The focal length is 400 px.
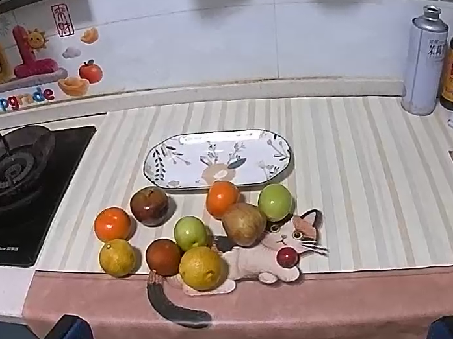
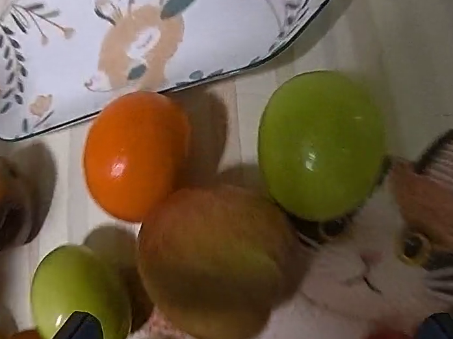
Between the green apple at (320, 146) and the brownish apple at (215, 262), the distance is fifty-eight millimetres.
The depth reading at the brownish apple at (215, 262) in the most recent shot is one hundred forty-three millimetres.
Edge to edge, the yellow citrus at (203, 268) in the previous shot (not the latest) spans sixty-nine millimetres.
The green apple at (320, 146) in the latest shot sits one hundred fifty millimetres from the camera.
